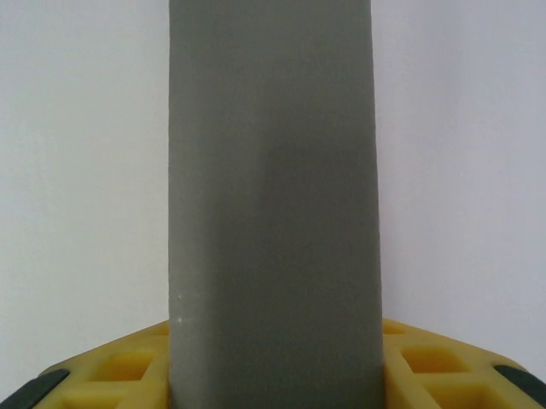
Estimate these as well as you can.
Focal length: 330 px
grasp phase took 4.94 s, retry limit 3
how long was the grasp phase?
4.94 s
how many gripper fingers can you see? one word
Two
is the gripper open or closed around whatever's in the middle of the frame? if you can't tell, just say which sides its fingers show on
can't tell, fingers show on both sides
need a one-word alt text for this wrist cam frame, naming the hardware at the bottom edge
Gripper
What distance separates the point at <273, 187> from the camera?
62 mm
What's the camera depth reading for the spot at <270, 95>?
63 mm
